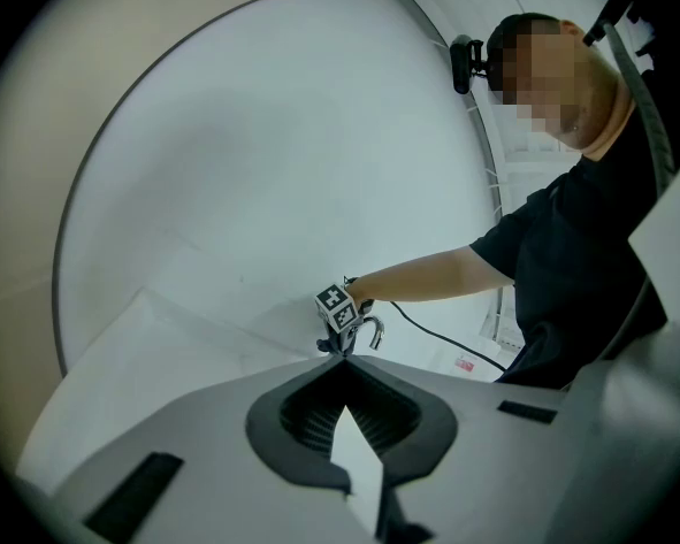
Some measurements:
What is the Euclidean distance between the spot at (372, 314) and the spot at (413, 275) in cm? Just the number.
31.8
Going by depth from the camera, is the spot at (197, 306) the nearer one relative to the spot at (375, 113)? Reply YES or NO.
YES
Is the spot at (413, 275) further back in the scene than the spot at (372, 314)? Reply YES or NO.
NO
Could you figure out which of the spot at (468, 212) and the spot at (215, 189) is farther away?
spot at (468, 212)
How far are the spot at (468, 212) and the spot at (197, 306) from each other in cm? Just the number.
154.4
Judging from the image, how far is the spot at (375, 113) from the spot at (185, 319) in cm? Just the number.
82.3
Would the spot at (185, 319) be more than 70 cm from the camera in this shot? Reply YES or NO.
NO
